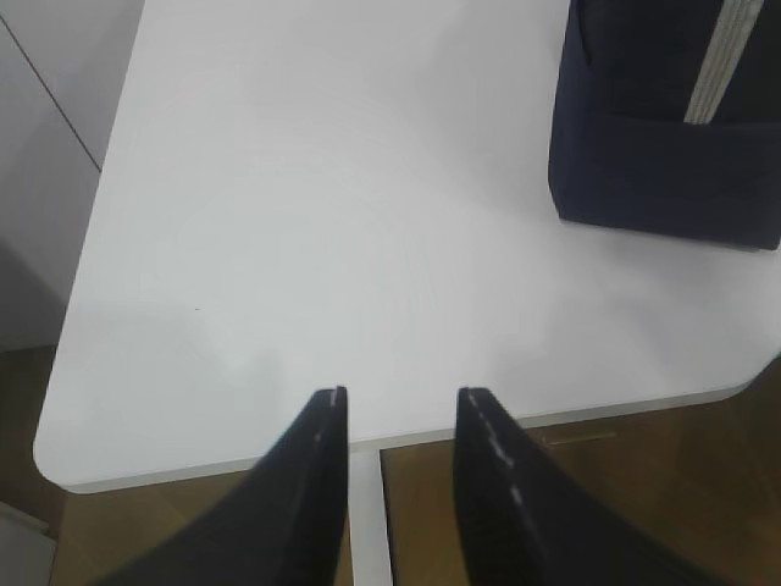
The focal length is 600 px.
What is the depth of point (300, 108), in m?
0.520
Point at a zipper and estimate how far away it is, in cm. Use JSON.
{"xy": [734, 43], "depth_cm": 28.7}
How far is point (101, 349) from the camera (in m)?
0.397
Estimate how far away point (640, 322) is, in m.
0.366
